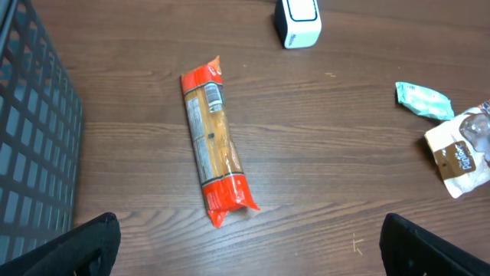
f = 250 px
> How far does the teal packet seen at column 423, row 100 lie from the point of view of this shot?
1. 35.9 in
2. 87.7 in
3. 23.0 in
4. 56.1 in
3
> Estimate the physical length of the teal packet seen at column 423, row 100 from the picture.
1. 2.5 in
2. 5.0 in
2
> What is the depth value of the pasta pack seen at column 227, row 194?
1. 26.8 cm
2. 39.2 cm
2
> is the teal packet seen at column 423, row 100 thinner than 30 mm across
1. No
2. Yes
1
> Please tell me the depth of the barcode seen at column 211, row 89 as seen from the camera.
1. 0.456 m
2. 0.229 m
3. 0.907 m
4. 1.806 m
1
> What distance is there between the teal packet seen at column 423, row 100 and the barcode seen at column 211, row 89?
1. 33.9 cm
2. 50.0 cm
2
